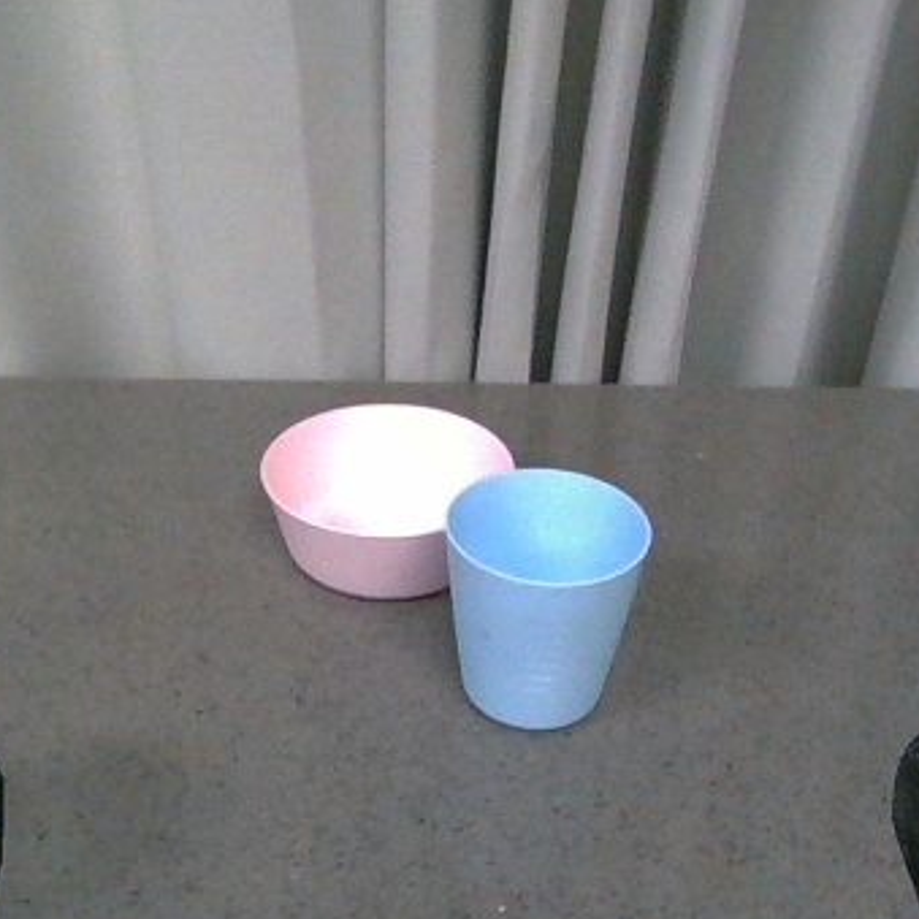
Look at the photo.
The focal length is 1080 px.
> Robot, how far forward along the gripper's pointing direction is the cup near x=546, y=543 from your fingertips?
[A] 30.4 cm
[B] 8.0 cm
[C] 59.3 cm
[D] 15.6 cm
A
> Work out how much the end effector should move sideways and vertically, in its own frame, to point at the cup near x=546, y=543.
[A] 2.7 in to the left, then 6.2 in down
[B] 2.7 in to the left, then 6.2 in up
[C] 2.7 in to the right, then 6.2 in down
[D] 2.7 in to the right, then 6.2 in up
C
